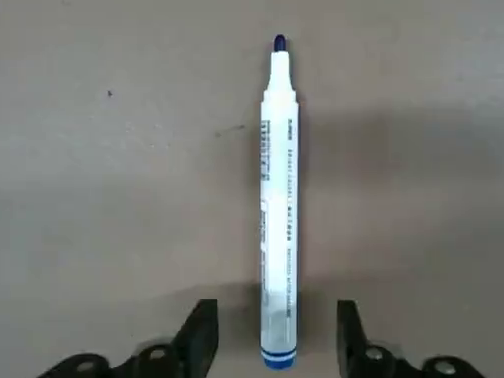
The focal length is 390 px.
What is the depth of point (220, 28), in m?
0.16
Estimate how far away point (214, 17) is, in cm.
15.7
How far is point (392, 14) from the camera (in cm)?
15.8
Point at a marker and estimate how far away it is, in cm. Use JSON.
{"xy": [280, 201], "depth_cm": 15.4}
